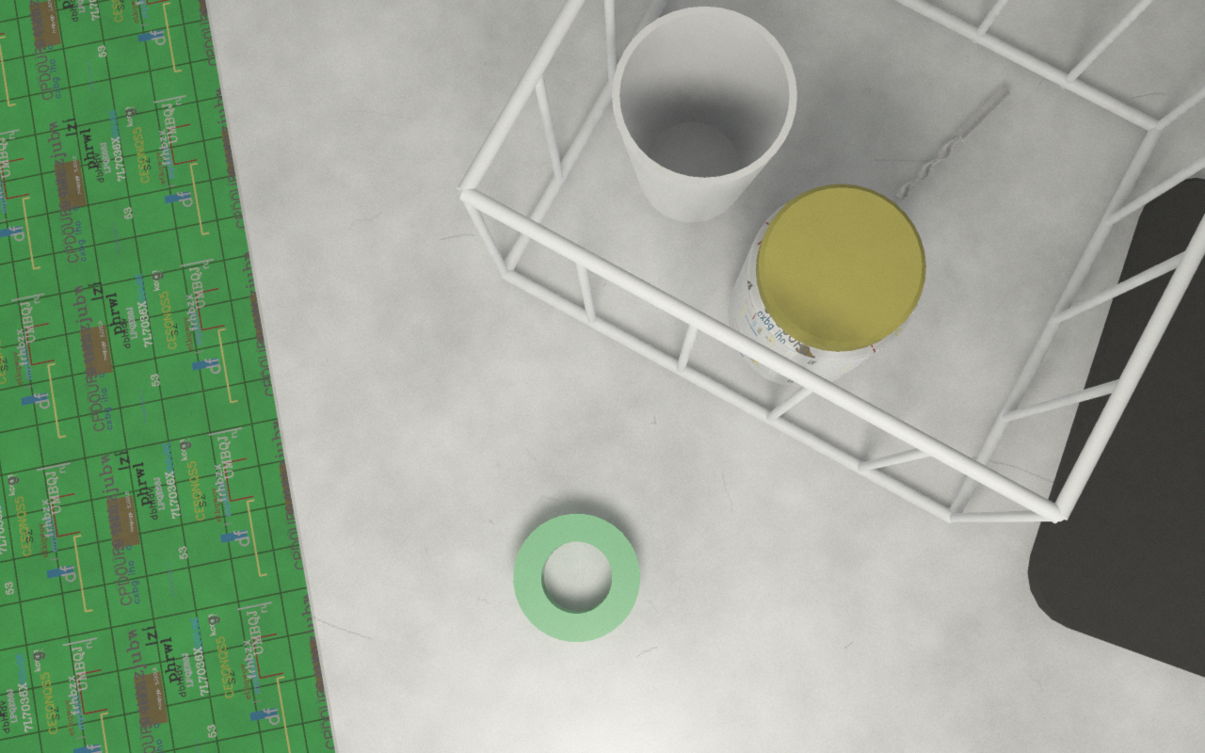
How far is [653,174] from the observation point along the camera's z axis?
50.8cm

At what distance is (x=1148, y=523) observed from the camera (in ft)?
1.878

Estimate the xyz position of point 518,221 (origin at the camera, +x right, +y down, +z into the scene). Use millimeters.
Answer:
(-30, -55, 449)

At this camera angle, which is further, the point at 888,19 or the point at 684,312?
the point at 888,19

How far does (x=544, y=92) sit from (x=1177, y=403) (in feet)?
1.065

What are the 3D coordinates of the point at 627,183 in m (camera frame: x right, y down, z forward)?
(0.012, -0.093, 0.607)

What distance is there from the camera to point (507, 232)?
605mm

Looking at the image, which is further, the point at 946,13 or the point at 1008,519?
the point at 946,13

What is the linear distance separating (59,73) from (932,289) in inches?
52.80

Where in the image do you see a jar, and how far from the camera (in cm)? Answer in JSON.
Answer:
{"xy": [829, 280], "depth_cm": 47.4}

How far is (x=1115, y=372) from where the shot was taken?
1.905 feet

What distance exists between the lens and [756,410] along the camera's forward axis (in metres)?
0.585

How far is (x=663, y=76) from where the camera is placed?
0.549 m

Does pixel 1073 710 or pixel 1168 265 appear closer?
pixel 1168 265

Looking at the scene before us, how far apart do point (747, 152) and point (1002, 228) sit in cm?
12.9

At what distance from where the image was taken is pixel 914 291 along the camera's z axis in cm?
47.3

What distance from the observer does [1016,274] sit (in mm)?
597

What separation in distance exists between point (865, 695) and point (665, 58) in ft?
0.978
